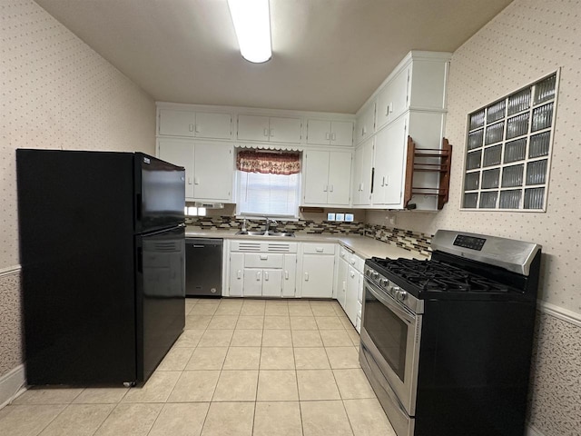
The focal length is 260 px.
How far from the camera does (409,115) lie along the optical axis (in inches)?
85.5

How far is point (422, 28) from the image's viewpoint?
1853 millimetres

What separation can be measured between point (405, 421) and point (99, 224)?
2157mm

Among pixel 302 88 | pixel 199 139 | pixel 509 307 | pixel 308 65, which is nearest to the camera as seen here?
pixel 509 307

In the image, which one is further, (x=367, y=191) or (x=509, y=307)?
(x=367, y=191)

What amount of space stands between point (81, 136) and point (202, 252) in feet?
5.71

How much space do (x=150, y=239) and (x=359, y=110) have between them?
3.00m

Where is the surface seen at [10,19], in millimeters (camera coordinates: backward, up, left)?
(-1586, 1232, 1739)

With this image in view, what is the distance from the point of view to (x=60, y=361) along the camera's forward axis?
5.66 ft

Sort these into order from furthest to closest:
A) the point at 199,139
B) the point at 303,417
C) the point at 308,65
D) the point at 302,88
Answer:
1. the point at 199,139
2. the point at 302,88
3. the point at 308,65
4. the point at 303,417

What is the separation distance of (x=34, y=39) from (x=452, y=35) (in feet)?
9.78

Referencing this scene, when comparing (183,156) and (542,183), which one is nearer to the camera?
(542,183)

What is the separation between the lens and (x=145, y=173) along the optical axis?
5.60 feet

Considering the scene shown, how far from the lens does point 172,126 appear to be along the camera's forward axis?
350 cm

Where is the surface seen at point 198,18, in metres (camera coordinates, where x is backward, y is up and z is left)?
(-1.82, 1.42, 0.66)

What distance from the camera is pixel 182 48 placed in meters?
2.20

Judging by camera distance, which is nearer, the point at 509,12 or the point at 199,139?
the point at 509,12

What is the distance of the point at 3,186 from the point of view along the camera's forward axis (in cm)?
158

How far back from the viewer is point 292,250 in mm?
3383

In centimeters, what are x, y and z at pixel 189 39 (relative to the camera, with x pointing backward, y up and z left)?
(-206, 144, 82)

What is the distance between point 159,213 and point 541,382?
2.55 m

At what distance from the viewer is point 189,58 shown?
2350 millimetres

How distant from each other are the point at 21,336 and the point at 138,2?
2.37 metres
